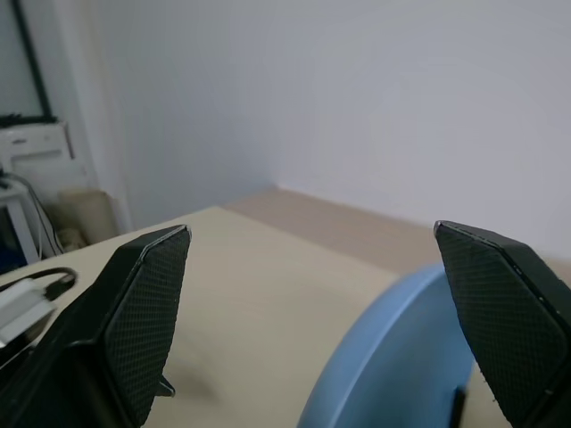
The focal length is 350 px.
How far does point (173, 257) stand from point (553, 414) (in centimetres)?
8.3

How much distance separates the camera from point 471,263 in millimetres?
82

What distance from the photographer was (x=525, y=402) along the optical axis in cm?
6.4

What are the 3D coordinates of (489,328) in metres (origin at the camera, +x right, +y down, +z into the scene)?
(0.045, 0.025, 0.075)

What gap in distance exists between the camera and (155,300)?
0.075 m

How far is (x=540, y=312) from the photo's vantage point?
6.1 centimetres

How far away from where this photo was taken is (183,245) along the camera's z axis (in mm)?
94

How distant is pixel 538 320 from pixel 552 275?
10 mm

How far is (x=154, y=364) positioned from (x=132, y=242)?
2.6cm

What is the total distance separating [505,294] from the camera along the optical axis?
7.0cm

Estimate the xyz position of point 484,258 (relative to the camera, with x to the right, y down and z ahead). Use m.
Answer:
(0.045, 0.010, 0.077)

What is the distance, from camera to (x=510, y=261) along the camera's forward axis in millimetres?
70

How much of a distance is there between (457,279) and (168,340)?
7.2 cm

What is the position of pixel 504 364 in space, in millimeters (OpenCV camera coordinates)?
(45, 31, 71)

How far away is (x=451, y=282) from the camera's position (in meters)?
0.092

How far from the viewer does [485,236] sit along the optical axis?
0.080 metres
